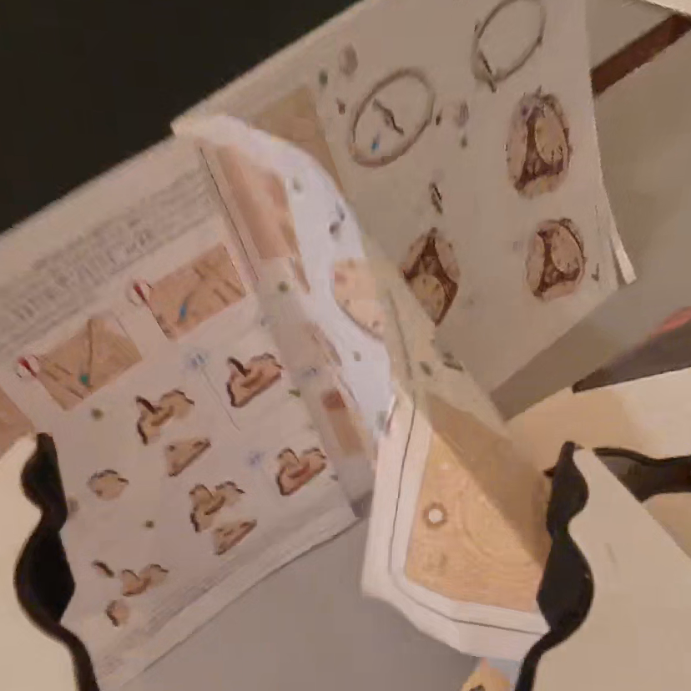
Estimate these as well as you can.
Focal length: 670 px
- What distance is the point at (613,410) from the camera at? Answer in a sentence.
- The point at (613,410) is at a depth of 20.2 cm.
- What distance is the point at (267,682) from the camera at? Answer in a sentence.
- The point at (267,682) is at a depth of 24.7 cm.
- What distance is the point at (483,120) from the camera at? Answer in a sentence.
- The point at (483,120) is at a depth of 28.4 cm.
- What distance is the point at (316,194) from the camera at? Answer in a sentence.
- The point at (316,194) is at a depth of 18.4 cm.
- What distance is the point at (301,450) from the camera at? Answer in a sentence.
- The point at (301,450) is at a depth of 25.9 cm.
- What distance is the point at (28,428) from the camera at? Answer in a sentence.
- The point at (28,428) is at a depth of 19.9 cm.
